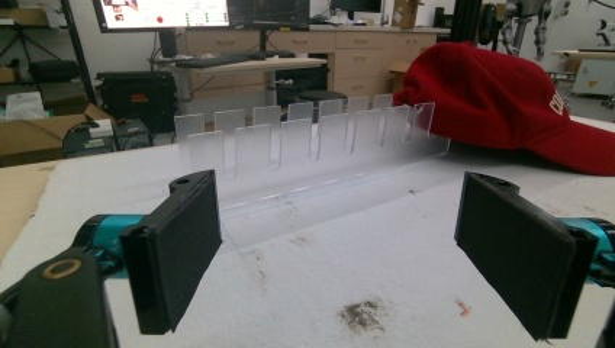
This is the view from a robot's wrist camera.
[INFO] straight-line distance the surface at [196, 253] to the surface at [390, 19]: 3.51 m
[INFO] distance camera to the surface at [126, 118]: 2.50 m
[INFO] the surface at [373, 144] distance from lens: 0.32 m
[INFO] viewer distance to the surface at [196, 253]: 0.08 m
[INFO] the surface at [102, 18] depth (from camera): 1.38 m
